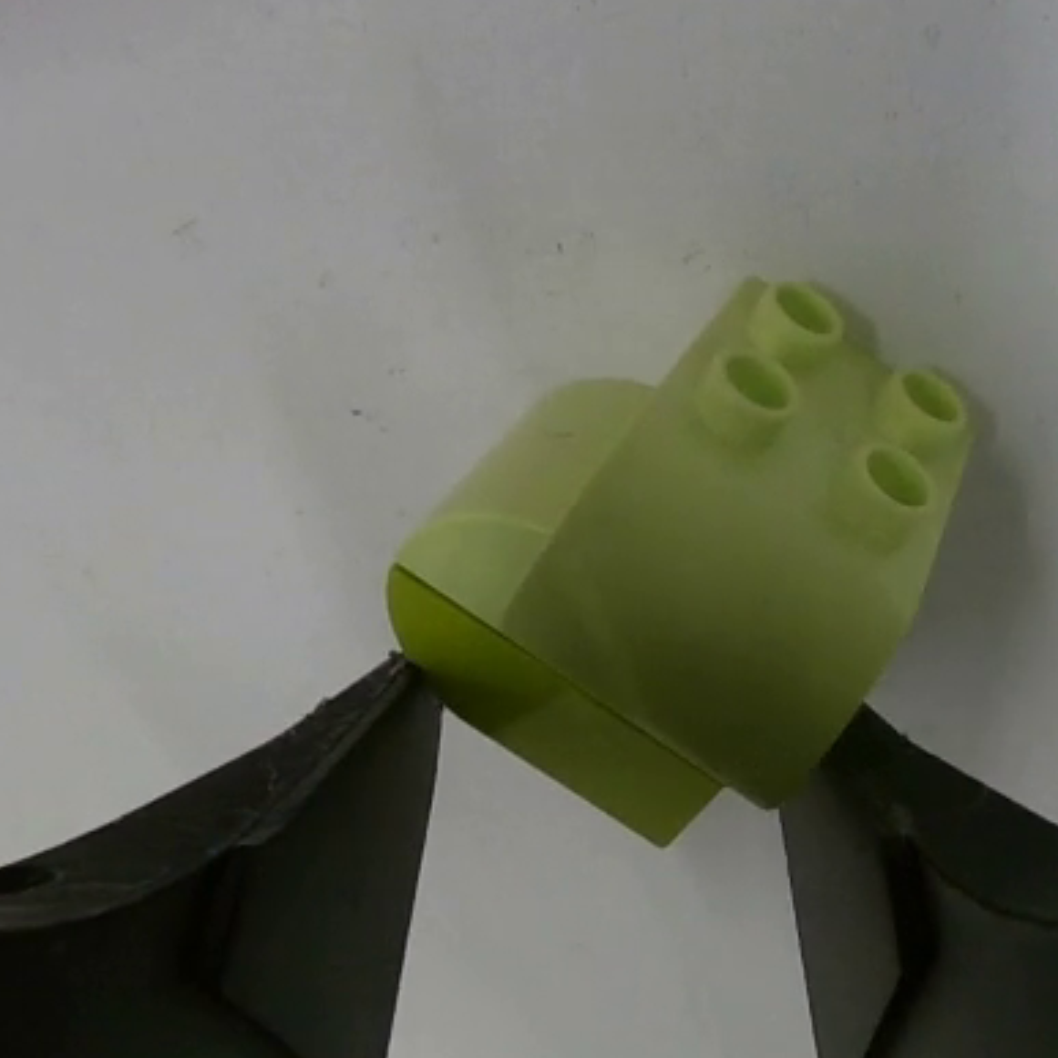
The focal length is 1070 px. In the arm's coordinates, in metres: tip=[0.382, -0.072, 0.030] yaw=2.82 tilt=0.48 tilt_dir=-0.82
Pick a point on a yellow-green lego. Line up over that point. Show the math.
Yellow-green lego: at (662, 591)
Going straight down, the gripper lands at: (641, 622)
Gap right in the image: about 0.021 m
Gap up in the image: about 0.042 m
Image right, in the arm's axes = (cos(yaw), sin(yaw)) = (cos(2.82), sin(2.82)) = (-0.949, 0.316)
Image up, in the arm's axes = (-sin(yaw), cos(yaw)) = (-0.316, -0.949)
Move = gap right * image right + gap up * image up = 0.021 * (-0.949, 0.316) + 0.042 * (-0.316, -0.949) = (-0.033, -0.033) m
Goal = tip + move = (0.382, -0.072) + (-0.033, -0.033) = (0.349, -0.105) m
Length of the move = sqrt((-0.033)^2 + (-0.033)^2) = 0.047 m
Lined up before moving (within 0.02 m)? 0.047 >= 0.02, so no
